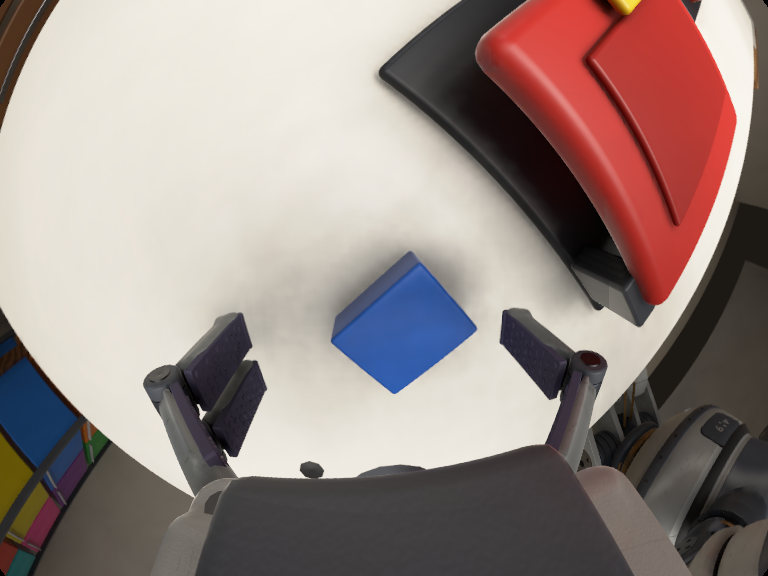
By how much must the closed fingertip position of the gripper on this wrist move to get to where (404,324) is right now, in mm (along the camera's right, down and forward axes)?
(13, -7, 9)

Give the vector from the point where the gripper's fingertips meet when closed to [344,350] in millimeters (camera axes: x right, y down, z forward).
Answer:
(-17, 6, 11)

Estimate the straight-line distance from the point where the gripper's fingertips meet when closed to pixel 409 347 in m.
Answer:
0.021

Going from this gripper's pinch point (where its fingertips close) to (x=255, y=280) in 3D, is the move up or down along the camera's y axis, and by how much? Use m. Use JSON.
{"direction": "up", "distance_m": 0.030}

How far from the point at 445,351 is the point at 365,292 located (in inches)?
2.12

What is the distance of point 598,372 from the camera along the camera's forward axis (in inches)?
2.94

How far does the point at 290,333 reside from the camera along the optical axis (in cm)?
16.9

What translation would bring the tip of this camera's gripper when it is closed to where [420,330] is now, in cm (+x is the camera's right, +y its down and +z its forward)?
(2.1, -0.4, 1.0)

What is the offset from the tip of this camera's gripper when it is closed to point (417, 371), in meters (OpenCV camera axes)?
(0.021, 0.020, 0.019)

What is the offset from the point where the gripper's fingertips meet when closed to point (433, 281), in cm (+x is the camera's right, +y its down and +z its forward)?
(2.6, -2.8, 0.2)

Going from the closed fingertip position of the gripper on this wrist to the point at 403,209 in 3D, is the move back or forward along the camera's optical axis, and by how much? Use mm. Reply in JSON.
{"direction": "forward", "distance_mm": 19}

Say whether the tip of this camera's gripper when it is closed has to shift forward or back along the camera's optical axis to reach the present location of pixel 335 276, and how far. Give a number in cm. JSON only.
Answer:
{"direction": "forward", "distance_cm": 2.9}

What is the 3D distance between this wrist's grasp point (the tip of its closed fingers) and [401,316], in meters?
0.017

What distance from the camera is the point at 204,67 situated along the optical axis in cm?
11.0

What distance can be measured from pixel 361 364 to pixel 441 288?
5.7cm

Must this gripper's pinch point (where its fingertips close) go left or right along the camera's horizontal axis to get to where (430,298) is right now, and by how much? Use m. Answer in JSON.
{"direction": "right", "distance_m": 0.025}

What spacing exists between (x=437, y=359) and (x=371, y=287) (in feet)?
0.173

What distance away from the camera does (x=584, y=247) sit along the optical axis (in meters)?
0.151

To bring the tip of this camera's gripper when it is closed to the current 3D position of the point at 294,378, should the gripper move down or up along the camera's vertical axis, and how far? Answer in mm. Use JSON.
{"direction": "down", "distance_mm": 36}

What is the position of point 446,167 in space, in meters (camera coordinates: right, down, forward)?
(0.034, -0.065, 0.143)
